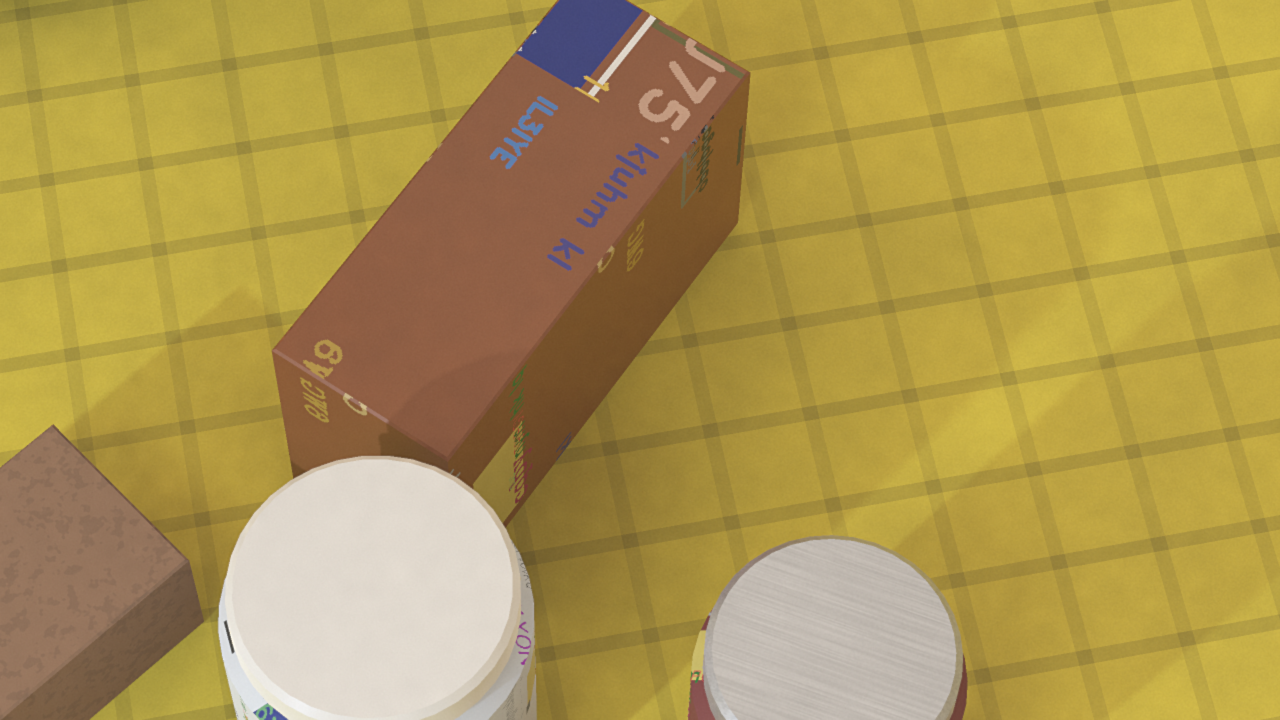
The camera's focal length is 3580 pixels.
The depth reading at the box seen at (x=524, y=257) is 100.8 cm.
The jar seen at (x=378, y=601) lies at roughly 93.1 cm from the camera.
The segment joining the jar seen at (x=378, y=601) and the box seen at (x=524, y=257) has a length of 12.5 cm.
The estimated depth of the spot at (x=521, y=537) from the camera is 107.0 cm.
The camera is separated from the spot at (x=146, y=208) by 111.8 cm.
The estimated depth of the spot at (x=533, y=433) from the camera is 104.2 cm.
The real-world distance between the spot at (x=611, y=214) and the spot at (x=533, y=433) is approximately 7.2 cm.
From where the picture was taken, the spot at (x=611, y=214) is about 101.5 cm away.
